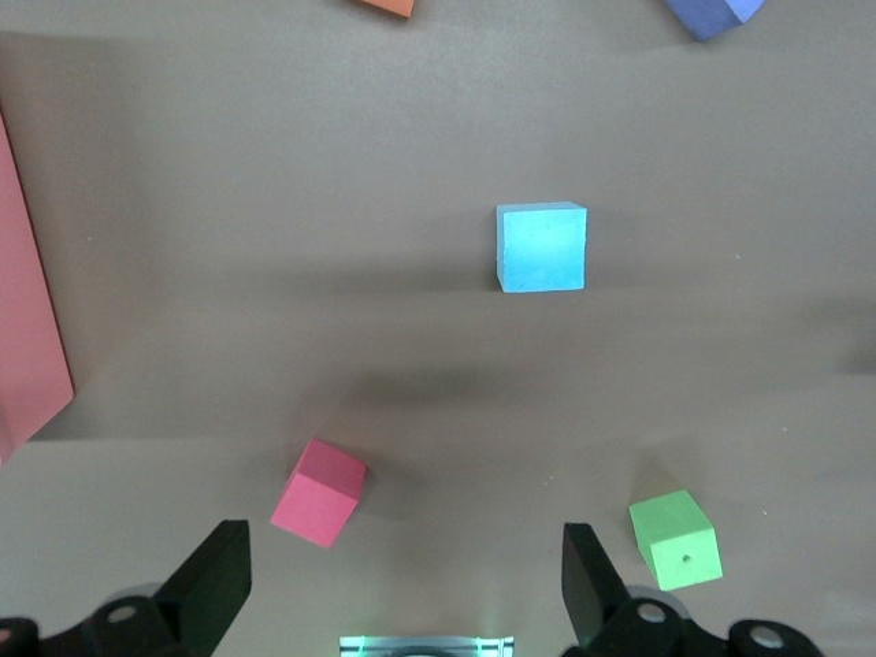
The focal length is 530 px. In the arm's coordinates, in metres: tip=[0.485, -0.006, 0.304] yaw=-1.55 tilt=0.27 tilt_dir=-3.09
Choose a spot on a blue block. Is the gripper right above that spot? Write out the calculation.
Blue block: pixel (542, 236)
Where the gripper would land: (425, 278)
Error right in the picture ≈ 0.087 m
Error up in the picture ≈ 0.045 m
Picture right, in the arm's axes = (cos(yaw), sin(yaw)) = (cos(-1.55), sin(-1.55)) = (0.021, -1.000)
Picture up, in the arm's axes = (-sin(yaw), cos(yaw)) = (1.000, 0.021)
Move = error right × picture right + error up × picture up = 0.087 × (0.021, -1.000) + 0.045 × (1.000, 0.021) = (0.047, -0.086) m
Target = tip + move = (0.485, -0.006) + (0.047, -0.086) = (0.532, -0.092) m
Length of the move = √(0.047² + (-0.086)²) = 0.098 m
Lined up (within 0.02 m)? 0.098 ≥ 0.02, so no
